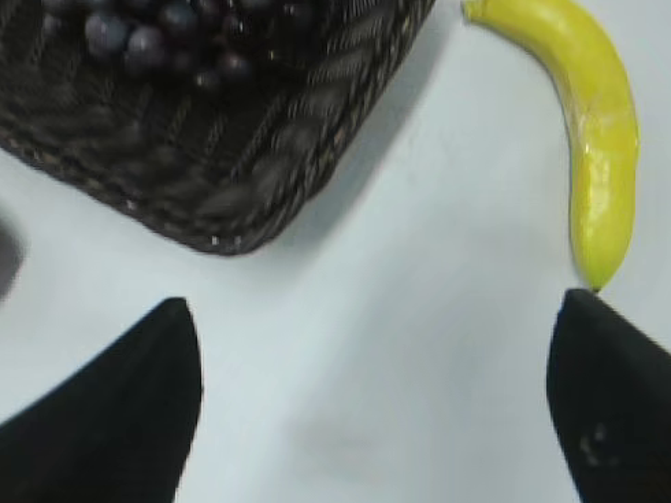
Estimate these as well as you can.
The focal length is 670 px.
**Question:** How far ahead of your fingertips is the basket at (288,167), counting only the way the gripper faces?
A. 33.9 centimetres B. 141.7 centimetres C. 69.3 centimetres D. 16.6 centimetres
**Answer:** D. 16.6 centimetres

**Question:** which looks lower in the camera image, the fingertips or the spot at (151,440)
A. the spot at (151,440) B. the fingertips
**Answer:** A. the spot at (151,440)

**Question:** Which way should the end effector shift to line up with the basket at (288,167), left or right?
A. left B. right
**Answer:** A. left

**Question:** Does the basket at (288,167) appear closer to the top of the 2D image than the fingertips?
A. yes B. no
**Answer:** A. yes

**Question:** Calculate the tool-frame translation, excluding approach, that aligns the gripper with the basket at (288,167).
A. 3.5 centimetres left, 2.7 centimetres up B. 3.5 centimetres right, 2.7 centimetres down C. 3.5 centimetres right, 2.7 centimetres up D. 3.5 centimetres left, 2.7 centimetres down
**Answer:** D. 3.5 centimetres left, 2.7 centimetres down

